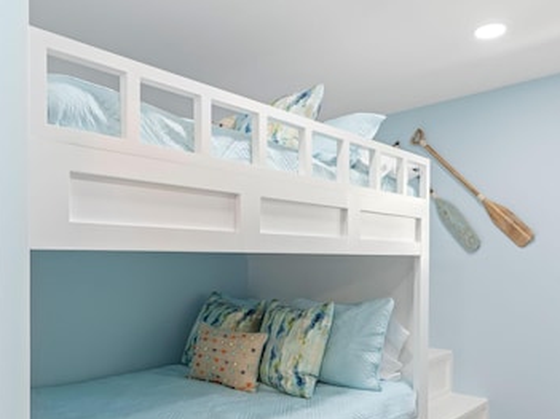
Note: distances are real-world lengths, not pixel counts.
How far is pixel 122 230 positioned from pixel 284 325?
1315 mm

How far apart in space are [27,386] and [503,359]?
2881 mm

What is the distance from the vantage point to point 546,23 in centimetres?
220

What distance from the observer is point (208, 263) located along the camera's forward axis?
3046mm

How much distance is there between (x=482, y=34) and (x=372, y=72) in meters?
0.64

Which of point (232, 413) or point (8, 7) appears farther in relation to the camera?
point (232, 413)

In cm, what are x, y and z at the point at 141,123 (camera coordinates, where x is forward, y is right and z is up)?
(130, -39, 24)

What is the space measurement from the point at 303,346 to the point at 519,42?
191cm

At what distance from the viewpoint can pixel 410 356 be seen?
2.26 metres

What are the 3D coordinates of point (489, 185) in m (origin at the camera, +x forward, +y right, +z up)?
(3.03, 1.42, 0.15)

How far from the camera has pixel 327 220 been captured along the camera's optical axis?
182cm

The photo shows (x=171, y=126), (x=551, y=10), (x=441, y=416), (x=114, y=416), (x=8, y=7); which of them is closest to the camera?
(x=8, y=7)

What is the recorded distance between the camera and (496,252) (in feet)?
9.69

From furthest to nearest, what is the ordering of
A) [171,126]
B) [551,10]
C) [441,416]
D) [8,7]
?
1. [441,416]
2. [551,10]
3. [171,126]
4. [8,7]

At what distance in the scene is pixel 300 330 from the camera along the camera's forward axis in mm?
2159

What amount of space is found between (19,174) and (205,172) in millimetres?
559

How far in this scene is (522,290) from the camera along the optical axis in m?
2.82

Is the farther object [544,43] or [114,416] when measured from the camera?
[544,43]

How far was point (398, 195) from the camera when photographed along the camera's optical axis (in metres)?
2.21

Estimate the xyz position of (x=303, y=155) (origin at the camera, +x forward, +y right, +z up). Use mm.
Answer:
(1725, 93, 197)

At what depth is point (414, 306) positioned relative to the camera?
227cm

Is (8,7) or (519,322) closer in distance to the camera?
(8,7)

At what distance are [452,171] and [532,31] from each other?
110cm
